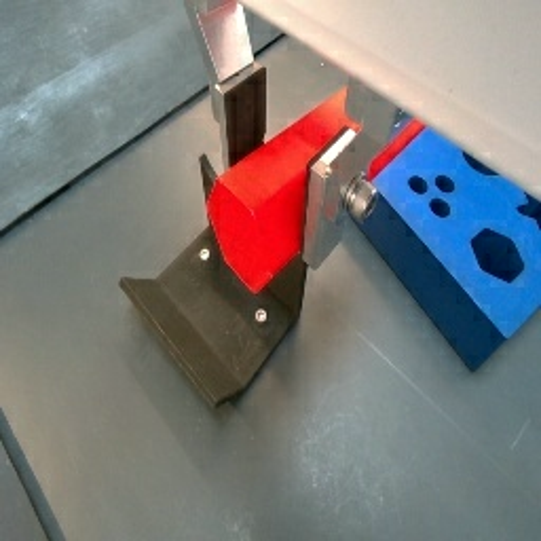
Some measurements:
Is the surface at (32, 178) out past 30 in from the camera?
No.

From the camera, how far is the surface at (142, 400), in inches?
About 10.7 in.

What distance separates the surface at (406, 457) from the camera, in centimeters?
About 25.4 cm.

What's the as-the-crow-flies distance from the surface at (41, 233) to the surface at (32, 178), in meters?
About 0.048 m.

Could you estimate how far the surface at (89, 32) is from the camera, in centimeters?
About 38.4 cm.

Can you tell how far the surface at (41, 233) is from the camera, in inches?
About 13.7 in.

